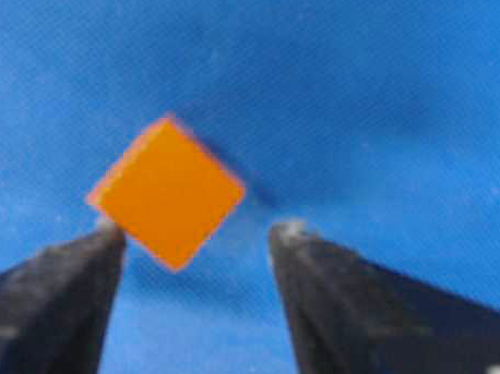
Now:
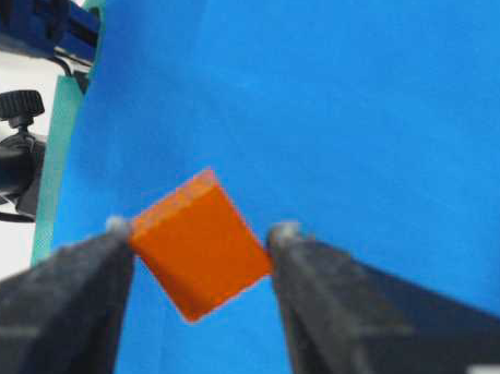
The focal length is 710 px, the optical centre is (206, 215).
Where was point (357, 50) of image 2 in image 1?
out of view
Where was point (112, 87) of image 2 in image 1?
out of view
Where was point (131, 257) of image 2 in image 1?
on the gripper
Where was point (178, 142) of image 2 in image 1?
out of view
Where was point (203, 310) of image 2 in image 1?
moved
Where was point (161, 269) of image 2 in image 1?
moved
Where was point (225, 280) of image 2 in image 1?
moved
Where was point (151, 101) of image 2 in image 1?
out of view
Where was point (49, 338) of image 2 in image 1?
on the gripper
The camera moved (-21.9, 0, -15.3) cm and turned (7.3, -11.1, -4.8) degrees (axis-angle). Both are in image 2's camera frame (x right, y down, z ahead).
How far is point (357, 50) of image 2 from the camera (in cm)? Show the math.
In image 1: out of view, so can't triangulate
Estimated depth ≈ 34.9 cm
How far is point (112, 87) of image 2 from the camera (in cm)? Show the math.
In image 1: out of view, so can't triangulate
Estimated depth ≈ 34.0 cm
